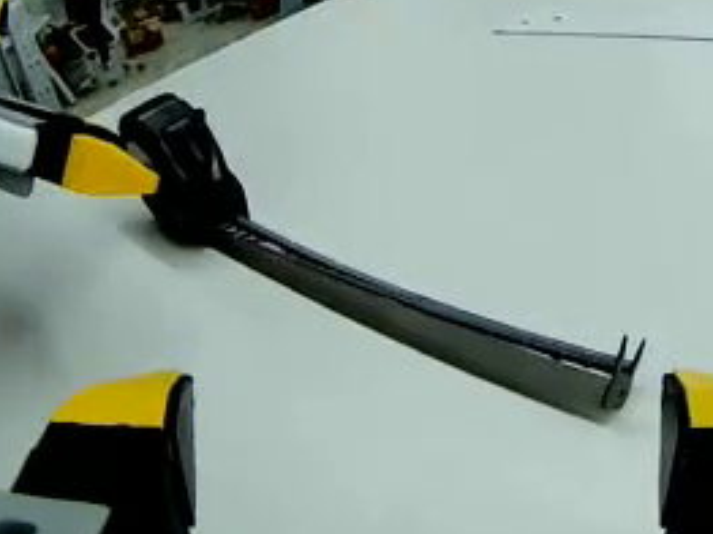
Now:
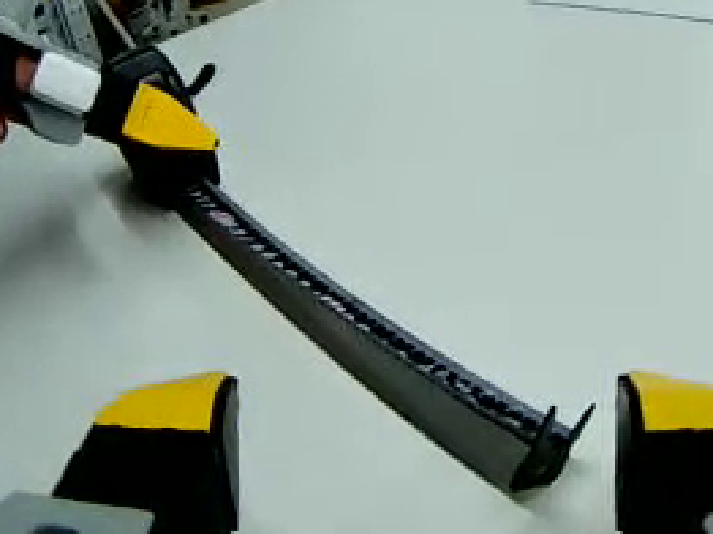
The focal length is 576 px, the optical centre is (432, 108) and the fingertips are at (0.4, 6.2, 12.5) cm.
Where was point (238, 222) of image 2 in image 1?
[285, 249]
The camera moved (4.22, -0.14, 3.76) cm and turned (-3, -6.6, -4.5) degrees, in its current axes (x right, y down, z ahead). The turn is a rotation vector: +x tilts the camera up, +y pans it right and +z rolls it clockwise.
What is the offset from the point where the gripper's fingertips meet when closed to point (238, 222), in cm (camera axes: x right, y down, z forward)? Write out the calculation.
In image 1: (285, 249)
Lens distortion: small
With the camera's turn undone = (285, 249) rotated by (3, 6.6, 4.5) degrees = (346, 206)
Parallax in x = 346 - 238 = 108 px
Pixels from centre = 346 - 432 = -86 px
Depth = (focal length · move right - pixels from centre · move ahead) / parallax = (576 · 4.22 - (-86) · 3.76) / 108 = (2430.72 - (-323.36)) / 108 = 2754.08 / 108 = 25.5 cm
Right of the camera ≈ -9.1 cm
Down from the camera ≈ 5.3 cm
Offset = (right, down, depth) - fingertips = (-9.1, 5.3, 25.5) - (0.4, 6.2, 12.5) = (-9.5, -0.9, 13.0) cm
Between the fingers? no
